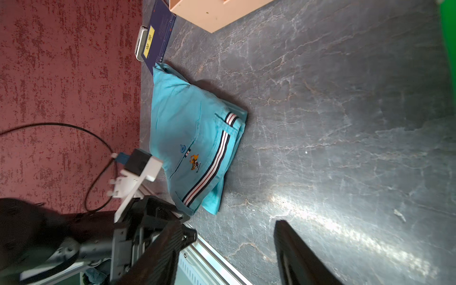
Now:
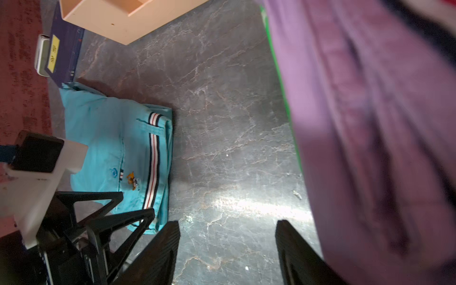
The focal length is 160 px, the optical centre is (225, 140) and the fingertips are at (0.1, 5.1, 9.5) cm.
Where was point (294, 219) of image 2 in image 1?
[388, 242]
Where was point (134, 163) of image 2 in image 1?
[202, 148]
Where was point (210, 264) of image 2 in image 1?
[267, 256]
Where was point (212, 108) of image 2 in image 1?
[295, 100]
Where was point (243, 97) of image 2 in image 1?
[340, 91]
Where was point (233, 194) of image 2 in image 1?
[307, 195]
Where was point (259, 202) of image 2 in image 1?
[339, 210]
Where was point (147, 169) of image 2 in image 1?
[211, 158]
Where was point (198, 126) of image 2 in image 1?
[275, 118]
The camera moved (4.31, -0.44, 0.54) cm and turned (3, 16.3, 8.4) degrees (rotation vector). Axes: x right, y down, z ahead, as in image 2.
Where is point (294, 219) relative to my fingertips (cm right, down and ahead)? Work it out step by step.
Same point in image 1: (388, 242)
Lens distortion: small
Corrected for the turn = (388, 242) rotated by (-3, -16.3, -8.4) degrees = (328, 213)
Shift in x = 328 − 294 = 34 px
Pixels from centre = 328 − 225 = 103 px
Depth = (focal length × move right − pixels from centre × move ahead) ÷ shift = (160 × 4.31 − 103 × 0.54) ÷ 34 = (689.6 − 55.62) ÷ 34 = 633.98 ÷ 34 = 18.6 cm
Right of the camera ≈ 8.1 cm
Down from the camera ≈ 8.6 cm
Offset = (right, down, depth) − fingertips = (8.1, 8.6, 18.6) − (0.1, 5.1, 9.5) = (8.0, 3.5, 9.1) cm
Between the fingers? no
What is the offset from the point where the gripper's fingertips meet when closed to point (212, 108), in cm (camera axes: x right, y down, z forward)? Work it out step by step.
Same point in image 1: (295, 100)
Lens distortion: small
Corrected for the turn = (295, 100) rotated by (-3, -16.3, -8.4) degrees = (240, 106)
Shift in x = 240 − 212 = 28 px
Pixels from centre = 240 − 225 = 15 px
Depth = (focal length × move right − pixels from centre × move ahead) ÷ shift = (160 × 4.31 − 15 × 0.54) ÷ 28 = (689.6 − 8.1) ÷ 28 = 681.5 ÷ 28 = 24.3 cm
Right of the camera ≈ -2.0 cm
Down from the camera ≈ -4.5 cm
Offset = (right, down, depth) − fingertips = (-2.0, -4.5, 24.3) − (0.1, 5.1, 9.5) = (-2.1, -9.6, 14.8) cm
Between the fingers? no
